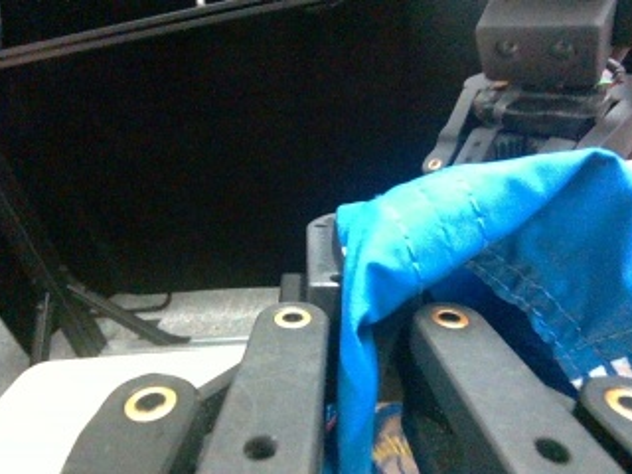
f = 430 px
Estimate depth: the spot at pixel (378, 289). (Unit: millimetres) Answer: 75
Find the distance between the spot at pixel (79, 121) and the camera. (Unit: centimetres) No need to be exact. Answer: 122
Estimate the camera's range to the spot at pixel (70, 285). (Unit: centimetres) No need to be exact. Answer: 140
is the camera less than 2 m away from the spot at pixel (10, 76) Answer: Yep.
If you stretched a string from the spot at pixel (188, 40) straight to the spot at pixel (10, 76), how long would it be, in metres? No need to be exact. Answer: 0.54
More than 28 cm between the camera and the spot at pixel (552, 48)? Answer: Nope.
